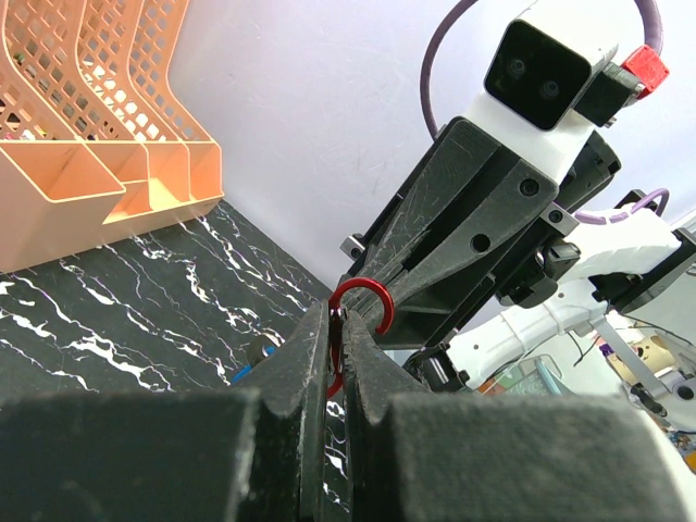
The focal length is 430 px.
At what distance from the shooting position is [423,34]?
2.052 feet

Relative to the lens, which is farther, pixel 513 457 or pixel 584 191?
pixel 584 191

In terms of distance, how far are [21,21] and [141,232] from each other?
258 millimetres

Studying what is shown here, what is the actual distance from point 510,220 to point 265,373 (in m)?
0.135

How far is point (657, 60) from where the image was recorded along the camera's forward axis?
18.6 centimetres

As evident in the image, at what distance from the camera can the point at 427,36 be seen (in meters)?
0.626

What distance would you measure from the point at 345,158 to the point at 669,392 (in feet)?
2.450

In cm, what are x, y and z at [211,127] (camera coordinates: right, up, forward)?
(-21.3, 22.6, 70.4)

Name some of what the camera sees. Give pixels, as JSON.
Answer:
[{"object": "red keyring", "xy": [361, 285]}]

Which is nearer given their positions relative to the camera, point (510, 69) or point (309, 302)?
point (510, 69)

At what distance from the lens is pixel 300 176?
734 millimetres

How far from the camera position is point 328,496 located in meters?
0.446

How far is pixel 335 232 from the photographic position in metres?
0.777

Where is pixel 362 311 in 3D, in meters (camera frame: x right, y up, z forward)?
(0.009, -0.018, 0.165)

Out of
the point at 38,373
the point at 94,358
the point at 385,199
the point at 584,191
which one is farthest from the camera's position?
the point at 385,199

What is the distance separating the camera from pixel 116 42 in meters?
0.526

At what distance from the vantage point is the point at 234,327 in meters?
0.518

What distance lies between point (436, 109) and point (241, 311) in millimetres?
432
